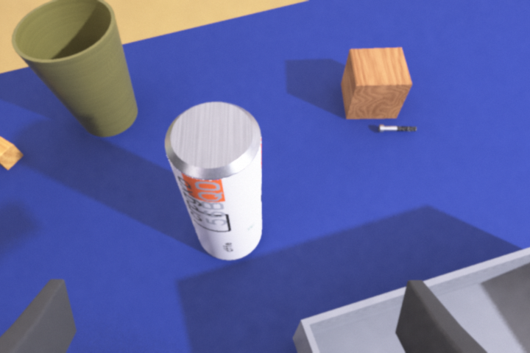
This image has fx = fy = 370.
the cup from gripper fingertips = 25.0 cm
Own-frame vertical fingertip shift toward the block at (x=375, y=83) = up
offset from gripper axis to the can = 0.7 cm left, 0.5 cm up
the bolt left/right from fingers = 15.2 cm right
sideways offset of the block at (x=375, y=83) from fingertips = 12.3 cm right
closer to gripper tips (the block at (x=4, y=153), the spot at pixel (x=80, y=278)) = the spot at pixel (x=80, y=278)
